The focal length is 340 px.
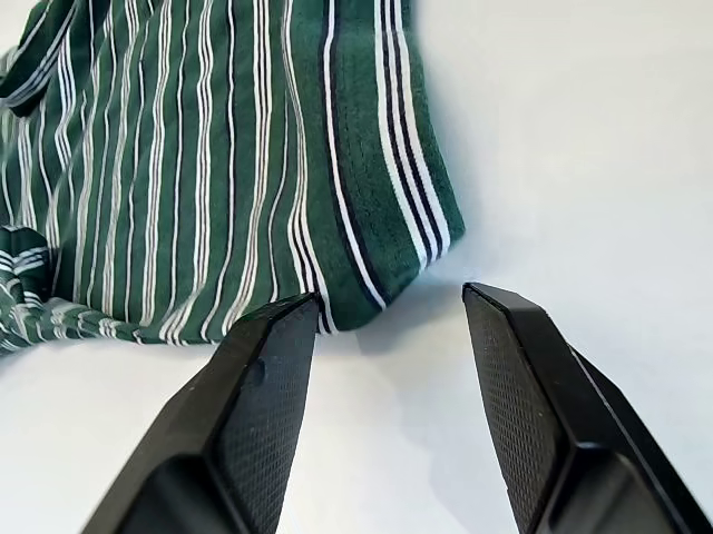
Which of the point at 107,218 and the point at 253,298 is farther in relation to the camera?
the point at 107,218

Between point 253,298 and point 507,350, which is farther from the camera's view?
point 253,298

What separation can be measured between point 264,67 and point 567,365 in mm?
175

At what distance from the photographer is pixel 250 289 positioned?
0.137m

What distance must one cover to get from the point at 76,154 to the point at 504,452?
323 mm

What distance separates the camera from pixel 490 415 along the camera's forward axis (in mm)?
80

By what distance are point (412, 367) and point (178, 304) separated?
0.433 ft

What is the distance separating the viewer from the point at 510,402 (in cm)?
6.9

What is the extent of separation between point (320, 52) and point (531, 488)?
0.138m

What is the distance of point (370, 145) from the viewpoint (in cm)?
10.6

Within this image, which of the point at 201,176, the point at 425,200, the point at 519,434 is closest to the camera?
the point at 519,434

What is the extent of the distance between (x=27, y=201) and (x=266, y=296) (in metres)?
0.273

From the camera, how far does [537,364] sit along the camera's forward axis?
0.200ft

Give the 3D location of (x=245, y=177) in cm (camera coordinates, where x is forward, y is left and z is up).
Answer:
(15.5, 5.6, 5.0)

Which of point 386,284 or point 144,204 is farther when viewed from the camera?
point 144,204

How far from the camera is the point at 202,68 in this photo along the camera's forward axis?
18.1cm

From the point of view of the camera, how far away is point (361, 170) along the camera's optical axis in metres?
0.105

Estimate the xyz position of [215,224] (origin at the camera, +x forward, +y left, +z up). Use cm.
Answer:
(16.3, 7.3, 3.0)

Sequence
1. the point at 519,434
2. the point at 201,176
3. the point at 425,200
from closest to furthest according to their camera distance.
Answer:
the point at 519,434 < the point at 425,200 < the point at 201,176

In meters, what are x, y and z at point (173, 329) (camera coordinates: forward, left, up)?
(0.159, 0.091, -0.021)

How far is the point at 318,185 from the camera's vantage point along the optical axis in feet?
0.360

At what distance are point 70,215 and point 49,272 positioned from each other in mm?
44

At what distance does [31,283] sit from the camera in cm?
22.9
